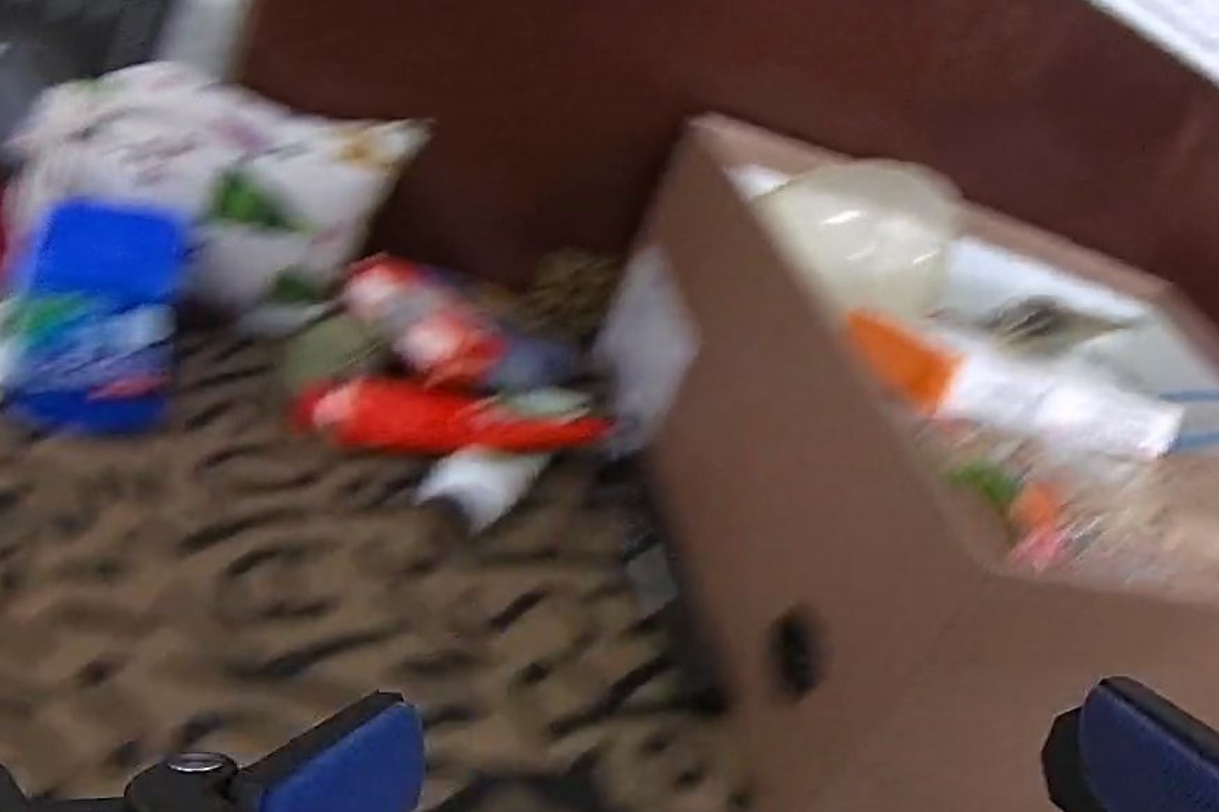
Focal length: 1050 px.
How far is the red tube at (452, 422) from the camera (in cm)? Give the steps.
Physical size ≈ 10.5 cm
Edges: (295, 403), (599, 441)
Size in pixels = √((599 − 295)² + (441 − 403)²) = 306 px
Depth = focal length × physical size / size in pixels = 1050 × 10.5 / 306 = 36.0 cm
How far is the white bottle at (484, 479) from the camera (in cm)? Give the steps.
Physical size ≈ 3.0 cm
Edges: (443, 457), (521, 500)
Size in pixels = √((521 − 443)² + (500 − 457)²) = 89 px
Depth = focal length × physical size / size in pixels = 1050 × 3.0 / 89 = 35.4 cm
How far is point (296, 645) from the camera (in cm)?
26.0
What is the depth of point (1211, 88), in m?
0.49
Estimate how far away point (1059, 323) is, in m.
0.42
